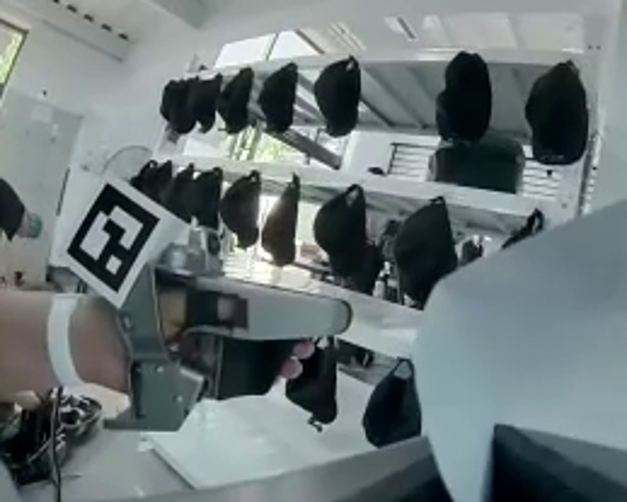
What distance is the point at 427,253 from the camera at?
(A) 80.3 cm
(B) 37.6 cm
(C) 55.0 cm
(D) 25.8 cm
A
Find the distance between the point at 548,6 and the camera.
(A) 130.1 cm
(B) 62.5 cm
A
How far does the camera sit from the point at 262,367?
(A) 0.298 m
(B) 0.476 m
A
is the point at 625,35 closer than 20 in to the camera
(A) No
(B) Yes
A
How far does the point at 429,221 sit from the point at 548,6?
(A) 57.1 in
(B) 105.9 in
A
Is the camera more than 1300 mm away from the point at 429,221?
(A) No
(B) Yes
A
